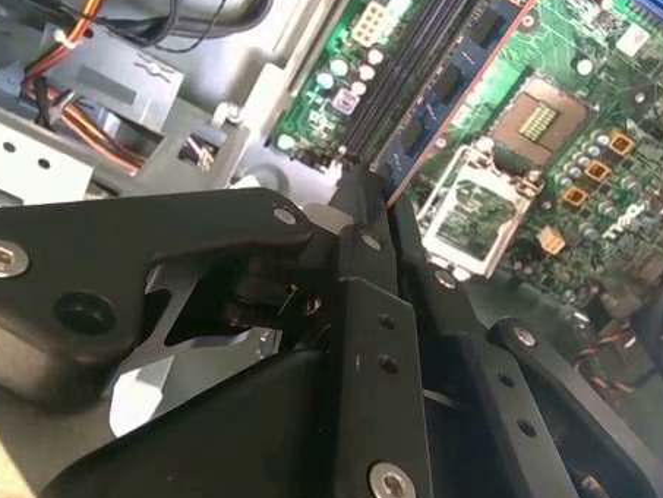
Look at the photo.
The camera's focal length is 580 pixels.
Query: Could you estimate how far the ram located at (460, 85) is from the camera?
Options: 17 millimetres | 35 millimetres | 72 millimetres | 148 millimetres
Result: 148 millimetres
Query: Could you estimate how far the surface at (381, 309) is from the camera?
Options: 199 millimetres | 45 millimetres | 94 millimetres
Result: 94 millimetres
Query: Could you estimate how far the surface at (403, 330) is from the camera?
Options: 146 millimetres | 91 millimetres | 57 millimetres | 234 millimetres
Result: 91 millimetres
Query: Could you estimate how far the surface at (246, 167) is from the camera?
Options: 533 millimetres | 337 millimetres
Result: 337 millimetres
